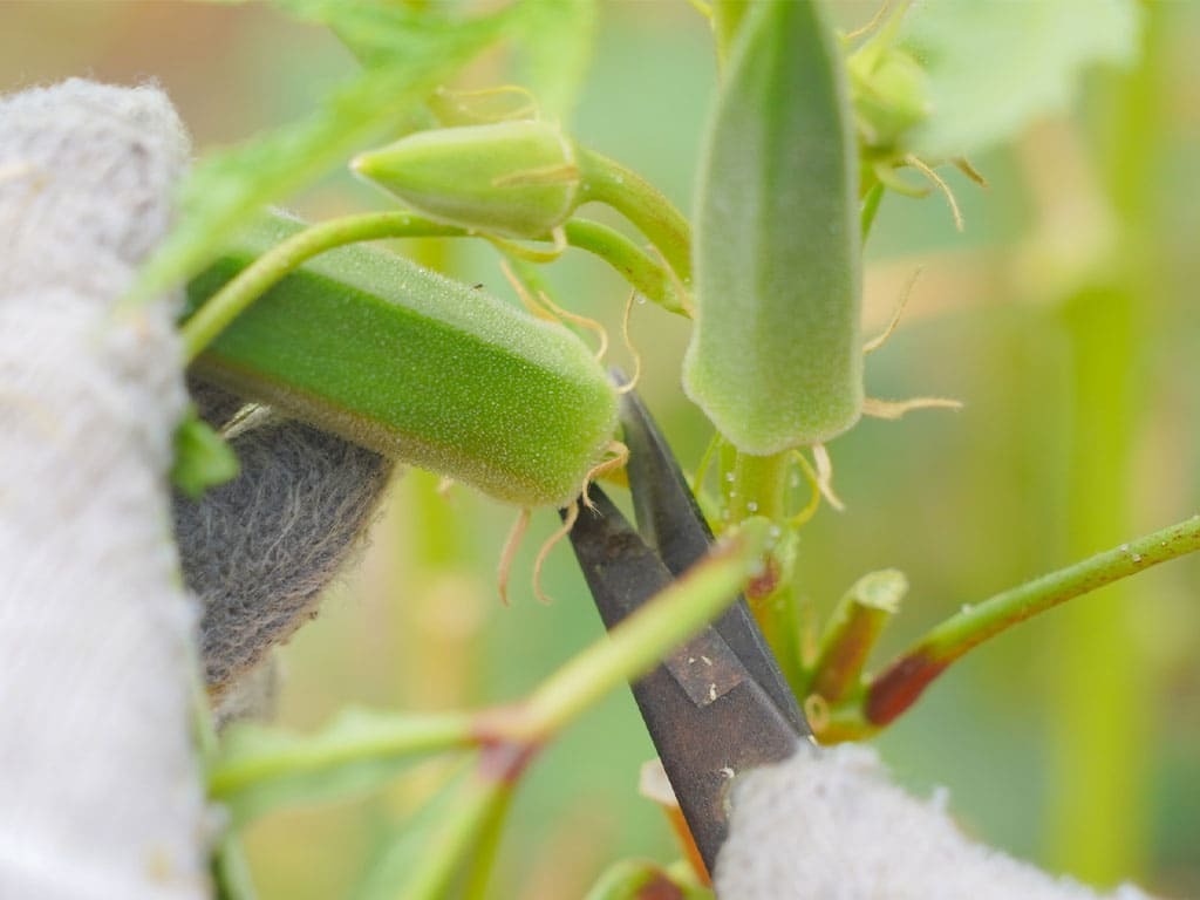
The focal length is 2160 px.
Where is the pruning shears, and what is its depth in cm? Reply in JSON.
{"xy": [710, 668], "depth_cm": 24.0}
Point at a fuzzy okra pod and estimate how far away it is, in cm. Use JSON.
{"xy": [415, 367], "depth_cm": 23.5}
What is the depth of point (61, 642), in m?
0.19
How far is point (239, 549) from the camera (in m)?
0.24
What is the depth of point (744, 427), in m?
0.23
